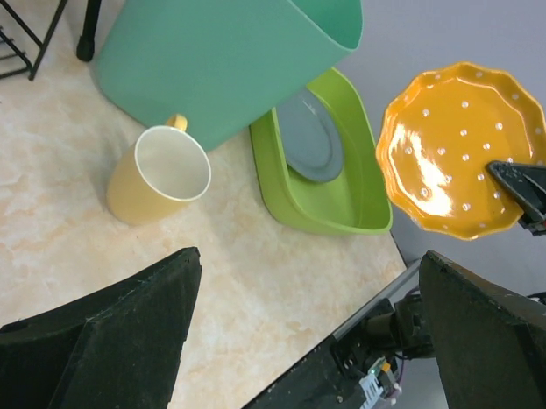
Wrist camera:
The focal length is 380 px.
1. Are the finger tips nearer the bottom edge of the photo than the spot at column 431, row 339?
No
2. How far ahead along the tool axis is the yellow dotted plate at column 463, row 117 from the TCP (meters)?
Roughly 0.275 meters
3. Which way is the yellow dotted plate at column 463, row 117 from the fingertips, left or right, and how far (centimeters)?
17.8 centimeters to the right
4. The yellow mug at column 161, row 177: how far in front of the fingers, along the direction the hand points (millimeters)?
Roughly 223 millimeters
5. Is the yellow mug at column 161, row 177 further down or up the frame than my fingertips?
Up
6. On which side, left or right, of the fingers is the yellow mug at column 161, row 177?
Left
